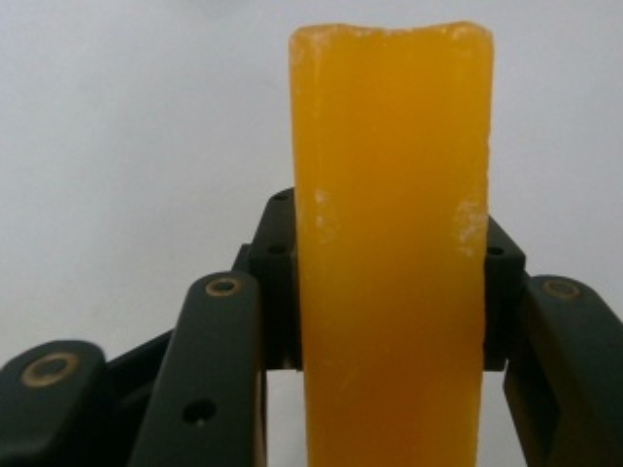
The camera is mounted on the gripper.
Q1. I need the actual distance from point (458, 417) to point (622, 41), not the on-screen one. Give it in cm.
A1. 19.5 centimeters

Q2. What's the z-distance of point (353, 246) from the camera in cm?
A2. 7.6 centimeters

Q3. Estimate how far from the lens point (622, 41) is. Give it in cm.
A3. 18.2 centimeters

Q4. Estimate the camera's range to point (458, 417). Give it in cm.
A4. 8.2 centimeters

